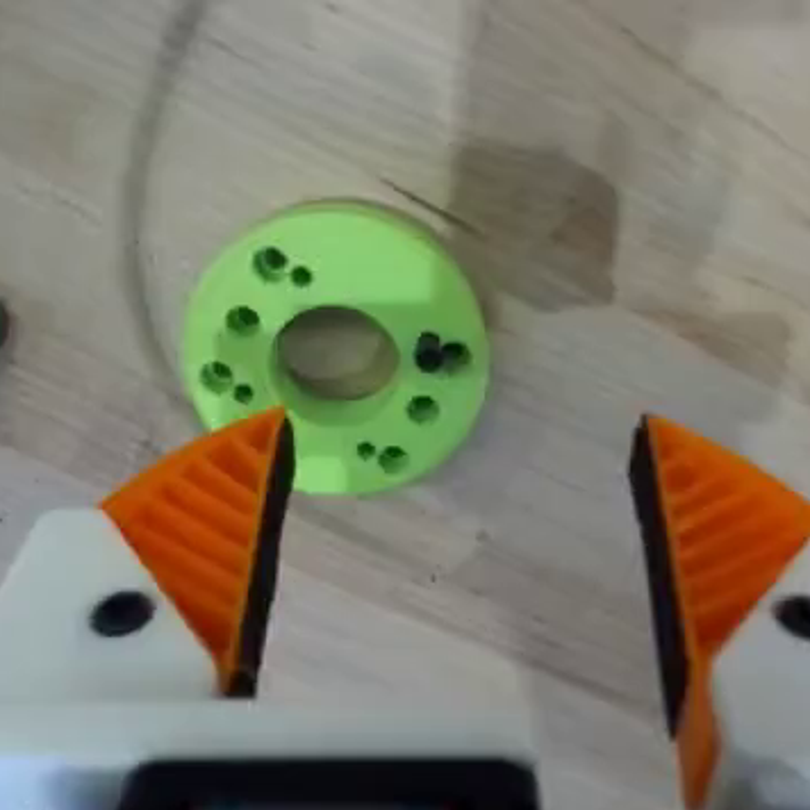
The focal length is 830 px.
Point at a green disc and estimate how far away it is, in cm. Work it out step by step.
Pixel: (335, 253)
Endpoints: (216, 258), (467, 432)
Span in the image = sqrt((467 - 216)^2 + (432 - 258)^2) = 305 px
Real span ≈ 8.7 cm
Distance = focal length * real span / span in the image = 830 * 8.7 / 305 = 23.7 cm
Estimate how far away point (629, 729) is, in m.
0.33
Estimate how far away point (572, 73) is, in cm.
22.7
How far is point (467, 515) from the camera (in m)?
0.29
